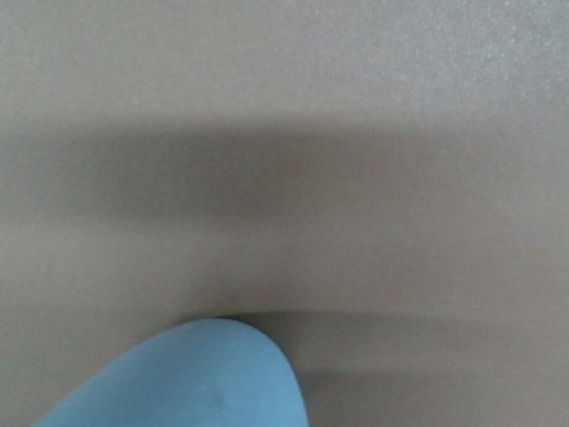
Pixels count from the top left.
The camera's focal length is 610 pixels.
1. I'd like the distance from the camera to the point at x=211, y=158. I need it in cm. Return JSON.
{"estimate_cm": 19.9}
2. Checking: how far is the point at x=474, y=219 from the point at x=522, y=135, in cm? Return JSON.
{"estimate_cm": 3.0}
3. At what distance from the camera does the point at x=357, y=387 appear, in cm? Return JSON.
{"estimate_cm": 20.7}
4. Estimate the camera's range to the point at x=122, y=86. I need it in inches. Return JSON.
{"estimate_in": 7.9}
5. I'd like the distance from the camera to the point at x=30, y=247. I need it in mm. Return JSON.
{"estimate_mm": 216}
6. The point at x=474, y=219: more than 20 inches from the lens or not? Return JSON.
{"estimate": false}
